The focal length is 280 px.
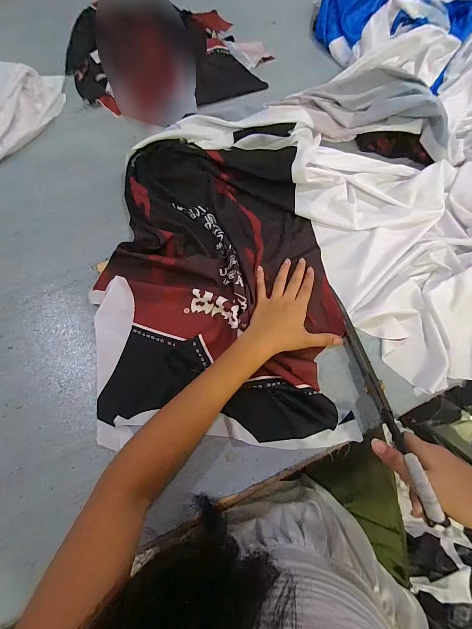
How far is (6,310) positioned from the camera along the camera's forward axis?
0.411 m

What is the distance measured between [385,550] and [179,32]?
1054 millimetres

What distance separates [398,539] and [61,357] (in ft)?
1.943

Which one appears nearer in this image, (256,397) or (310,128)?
(256,397)

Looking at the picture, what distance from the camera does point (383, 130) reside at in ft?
1.687

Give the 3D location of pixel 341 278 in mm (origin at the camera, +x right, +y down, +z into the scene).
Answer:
(164, -55, 431)

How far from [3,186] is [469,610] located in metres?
1.501

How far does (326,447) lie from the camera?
0.352 m

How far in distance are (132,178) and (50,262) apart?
19.1 centimetres

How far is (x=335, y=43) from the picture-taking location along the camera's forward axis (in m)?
0.614

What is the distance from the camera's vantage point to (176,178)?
489 mm

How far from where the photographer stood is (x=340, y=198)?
47.4 centimetres

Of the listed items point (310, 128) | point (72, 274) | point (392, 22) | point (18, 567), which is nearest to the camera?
point (18, 567)

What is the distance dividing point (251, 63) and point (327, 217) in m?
0.429

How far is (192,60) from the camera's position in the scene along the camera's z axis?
60.5 centimetres

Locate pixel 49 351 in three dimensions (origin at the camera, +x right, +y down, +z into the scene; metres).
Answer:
(-0.257, 0.051, 0.390)

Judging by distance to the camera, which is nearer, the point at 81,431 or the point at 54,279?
the point at 81,431

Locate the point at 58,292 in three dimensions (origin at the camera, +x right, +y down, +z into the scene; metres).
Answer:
(-0.265, -0.033, 0.422)

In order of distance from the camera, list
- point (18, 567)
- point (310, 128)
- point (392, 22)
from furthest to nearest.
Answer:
1. point (392, 22)
2. point (310, 128)
3. point (18, 567)

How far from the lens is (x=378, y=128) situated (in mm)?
515

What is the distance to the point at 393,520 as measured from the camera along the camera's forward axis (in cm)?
46.3

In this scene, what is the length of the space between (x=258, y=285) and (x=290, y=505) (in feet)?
1.121
